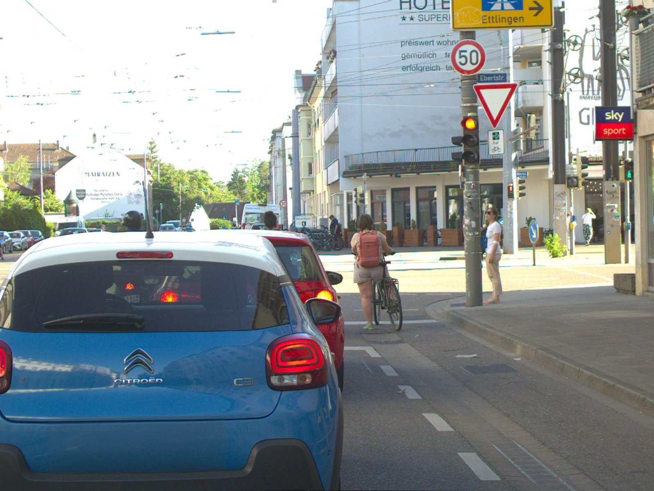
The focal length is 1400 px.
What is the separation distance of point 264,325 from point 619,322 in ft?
41.8

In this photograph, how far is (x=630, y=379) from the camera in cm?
1226

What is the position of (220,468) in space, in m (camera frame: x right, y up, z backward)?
(-0.42, -0.87, -5.55)

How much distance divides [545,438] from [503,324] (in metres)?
8.87

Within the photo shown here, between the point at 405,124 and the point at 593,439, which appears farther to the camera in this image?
the point at 405,124

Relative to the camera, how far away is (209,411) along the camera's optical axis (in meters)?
5.62

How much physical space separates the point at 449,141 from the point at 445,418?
2501 inches

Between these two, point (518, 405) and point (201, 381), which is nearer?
point (201, 381)

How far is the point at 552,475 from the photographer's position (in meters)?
8.63

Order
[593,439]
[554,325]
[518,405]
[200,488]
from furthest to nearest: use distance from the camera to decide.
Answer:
[554,325] → [518,405] → [593,439] → [200,488]

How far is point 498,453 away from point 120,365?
4402 mm

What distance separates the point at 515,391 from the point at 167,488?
7.48 m

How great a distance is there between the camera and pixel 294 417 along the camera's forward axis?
5.69m

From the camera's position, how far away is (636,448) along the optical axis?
946cm

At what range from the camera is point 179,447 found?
18.2 feet

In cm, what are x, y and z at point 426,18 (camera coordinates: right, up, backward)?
(524, 1189, -7386)

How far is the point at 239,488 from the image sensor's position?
5.51 m

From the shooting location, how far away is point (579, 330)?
56.6 ft

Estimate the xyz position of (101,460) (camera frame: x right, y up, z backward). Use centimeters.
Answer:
(-89, -84, -553)

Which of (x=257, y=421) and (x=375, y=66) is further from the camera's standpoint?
(x=375, y=66)

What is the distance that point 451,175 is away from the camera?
70351 mm

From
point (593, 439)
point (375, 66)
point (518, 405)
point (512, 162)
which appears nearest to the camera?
point (593, 439)

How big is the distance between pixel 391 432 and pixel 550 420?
134 centimetres
